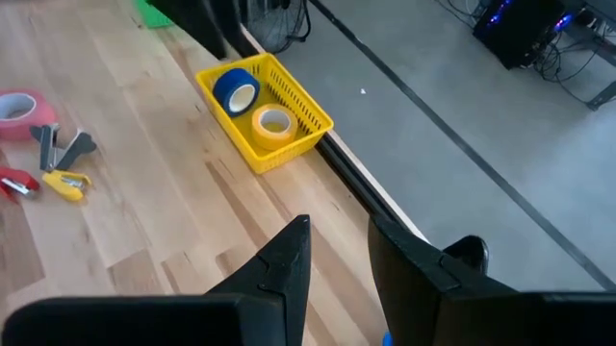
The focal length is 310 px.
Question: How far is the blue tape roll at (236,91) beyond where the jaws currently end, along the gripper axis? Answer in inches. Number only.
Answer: 11.9

